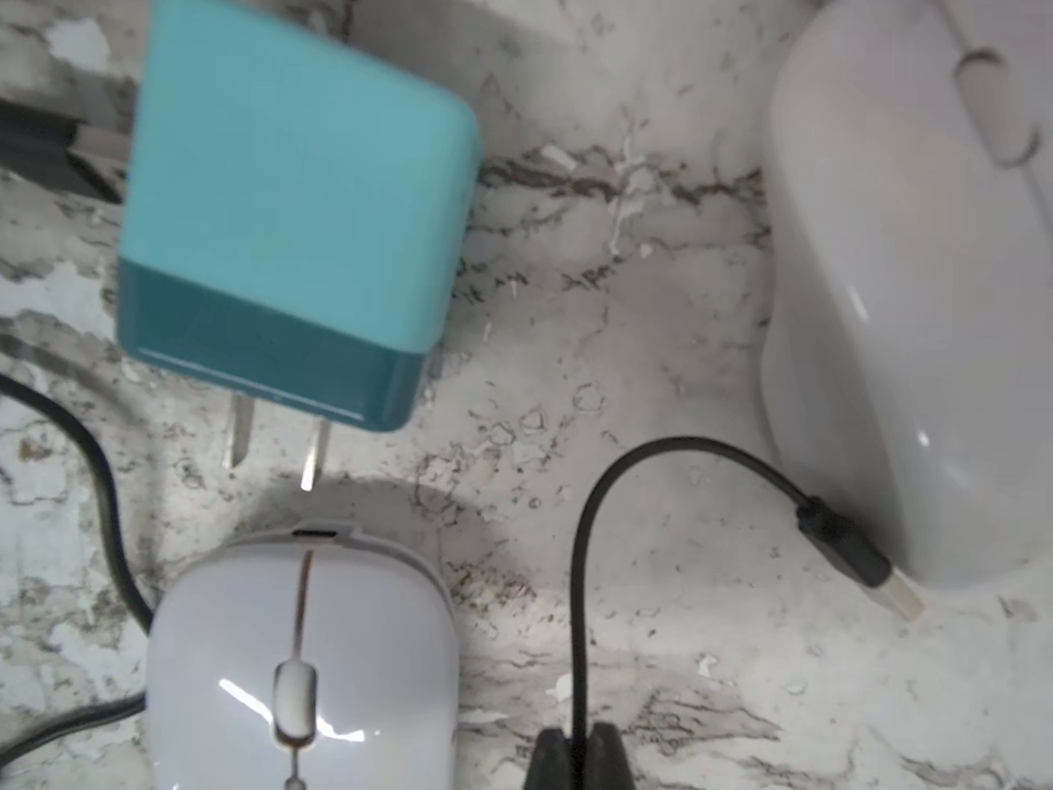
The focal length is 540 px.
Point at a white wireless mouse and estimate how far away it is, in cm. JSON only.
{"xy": [305, 641], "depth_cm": 9.6}
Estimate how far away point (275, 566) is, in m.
0.10
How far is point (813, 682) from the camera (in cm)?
13.7
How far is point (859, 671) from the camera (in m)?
0.14
